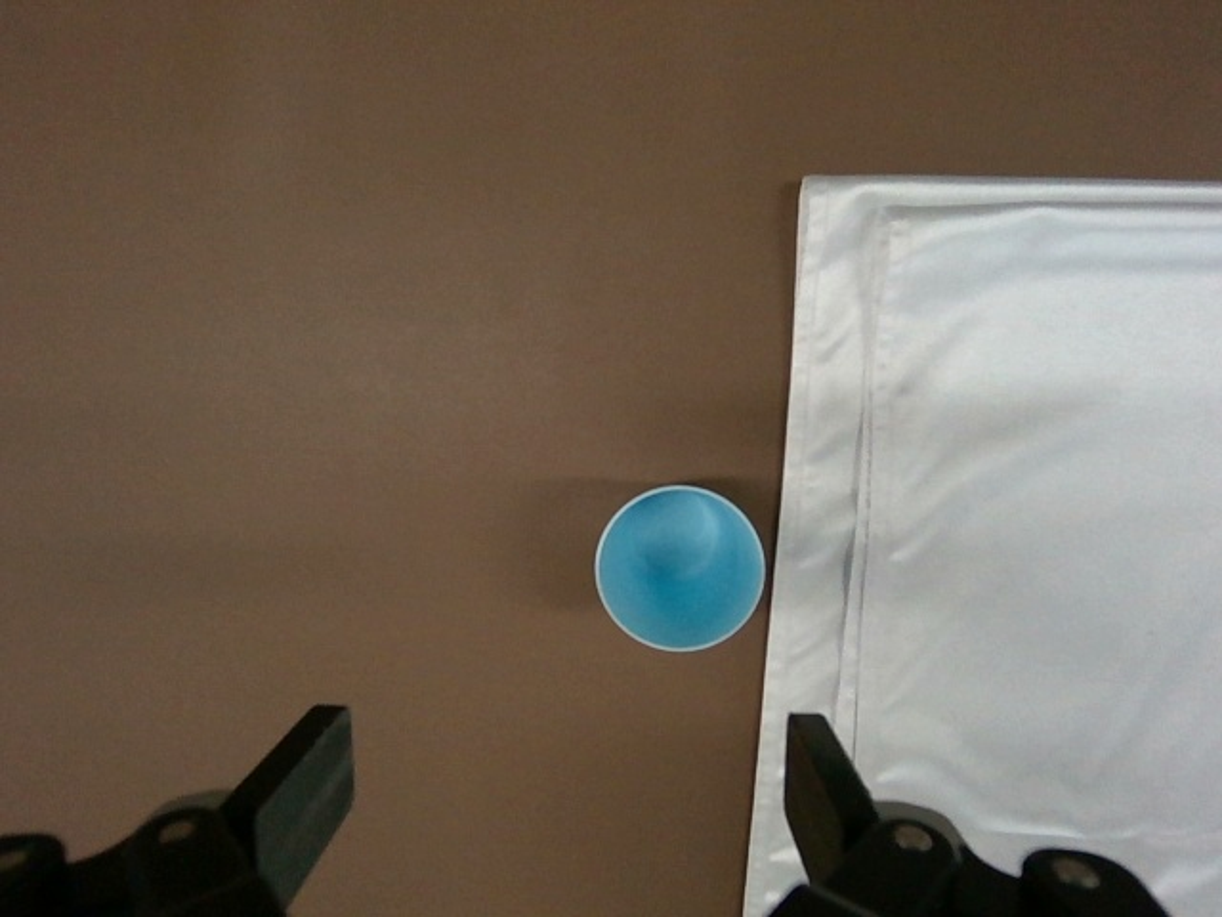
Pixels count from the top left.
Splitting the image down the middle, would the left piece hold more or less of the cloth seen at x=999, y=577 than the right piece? less
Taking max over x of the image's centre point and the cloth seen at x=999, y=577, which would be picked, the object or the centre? the object
